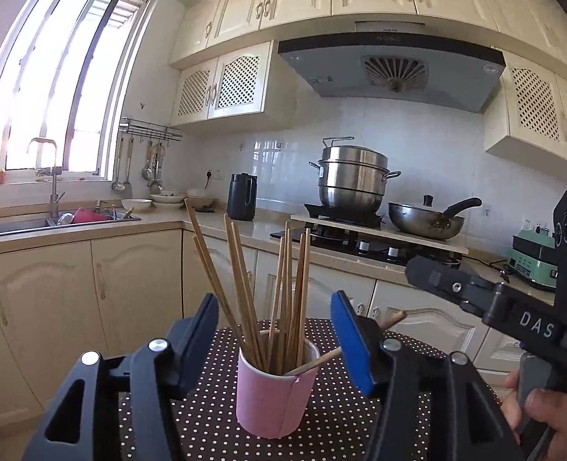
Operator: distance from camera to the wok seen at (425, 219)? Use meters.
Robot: 0.710 m from the camera.
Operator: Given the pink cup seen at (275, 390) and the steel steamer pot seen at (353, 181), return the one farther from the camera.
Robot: The steel steamer pot.
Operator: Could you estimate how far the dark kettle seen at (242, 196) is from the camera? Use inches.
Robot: The depth is 46.0 in.
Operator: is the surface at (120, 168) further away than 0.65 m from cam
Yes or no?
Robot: Yes
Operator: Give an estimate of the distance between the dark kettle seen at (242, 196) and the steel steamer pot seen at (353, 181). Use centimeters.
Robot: They're about 55.1 cm apart.
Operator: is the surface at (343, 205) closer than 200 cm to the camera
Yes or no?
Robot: Yes
